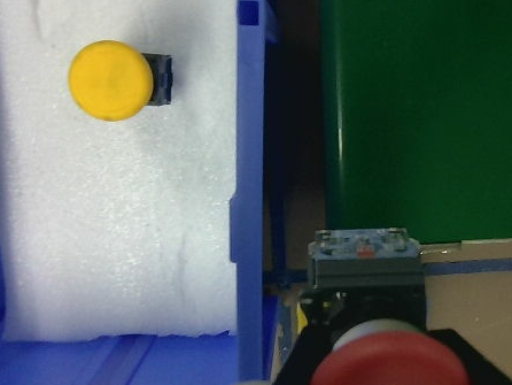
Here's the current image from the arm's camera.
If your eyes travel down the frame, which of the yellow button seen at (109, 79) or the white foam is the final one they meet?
the white foam
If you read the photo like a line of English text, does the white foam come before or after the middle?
before
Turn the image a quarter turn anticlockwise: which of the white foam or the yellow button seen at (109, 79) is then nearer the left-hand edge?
the yellow button
